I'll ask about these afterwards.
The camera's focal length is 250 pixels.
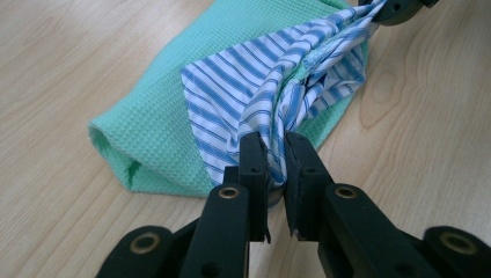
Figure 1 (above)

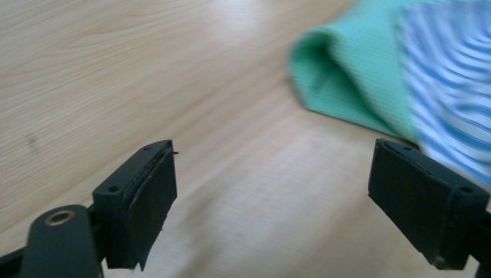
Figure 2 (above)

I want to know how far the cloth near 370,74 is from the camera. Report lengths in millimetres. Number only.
135
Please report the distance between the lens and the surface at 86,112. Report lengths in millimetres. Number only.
152
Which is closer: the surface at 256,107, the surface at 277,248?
surface at 277,248
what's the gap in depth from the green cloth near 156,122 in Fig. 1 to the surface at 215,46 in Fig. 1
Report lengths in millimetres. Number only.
26
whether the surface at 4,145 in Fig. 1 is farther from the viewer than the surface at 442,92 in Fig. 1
yes
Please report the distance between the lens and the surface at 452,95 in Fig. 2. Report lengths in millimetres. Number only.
146
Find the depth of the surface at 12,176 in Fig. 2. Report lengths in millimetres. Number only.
135
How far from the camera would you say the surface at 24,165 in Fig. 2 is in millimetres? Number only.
138
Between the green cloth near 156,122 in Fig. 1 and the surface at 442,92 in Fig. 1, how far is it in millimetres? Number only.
166
